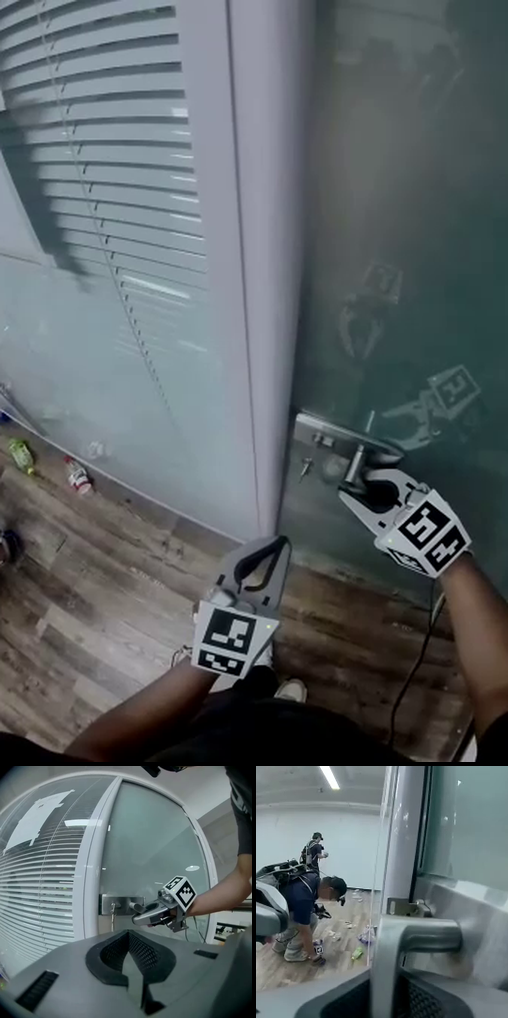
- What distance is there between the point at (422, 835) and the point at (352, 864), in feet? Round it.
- 14ft
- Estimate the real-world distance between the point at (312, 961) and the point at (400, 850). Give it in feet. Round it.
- 5ft
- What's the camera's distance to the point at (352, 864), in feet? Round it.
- 14ft
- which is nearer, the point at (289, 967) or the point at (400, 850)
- The point at (400, 850)
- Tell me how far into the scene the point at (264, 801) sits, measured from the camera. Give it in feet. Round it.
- 12ft
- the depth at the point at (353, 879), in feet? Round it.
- 14ft
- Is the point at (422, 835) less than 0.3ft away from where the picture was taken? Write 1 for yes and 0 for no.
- 0
